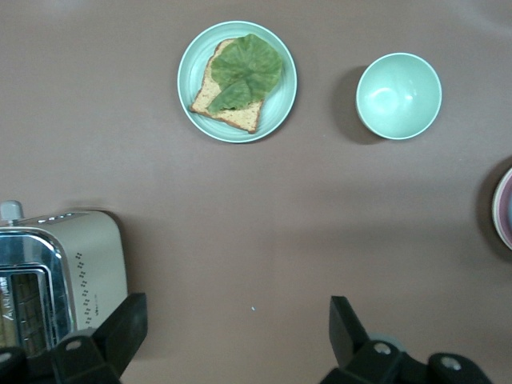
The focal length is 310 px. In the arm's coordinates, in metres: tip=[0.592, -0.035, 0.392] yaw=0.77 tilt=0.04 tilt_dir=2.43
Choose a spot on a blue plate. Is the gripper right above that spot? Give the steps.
Blue plate: pixel (278, 104)
Spot straight below the gripper: (254, 219)
Offset right in the picture ≈ 0.045 m
Offset up in the picture ≈ 0.197 m
Picture right, in the arm's axes = (cos(yaw), sin(yaw)) = (cos(0.77), sin(0.77)) = (0.718, 0.696)
Picture up, in the arm's axes = (-sin(yaw), cos(yaw)) = (-0.696, 0.718)
Move = offset right × picture right + offset up × picture up = 0.045 × (0.718, 0.696) + 0.197 × (-0.696, 0.718) = (-0.105, 0.173) m
Goal = tip + move = (0.592, -0.035) + (-0.105, 0.173) = (0.487, 0.138) m
Distance to move = √((-0.105)² + 0.173²) = 0.202 m
Lined up (within 0.02 m)? 0.202 ≥ 0.02, so no
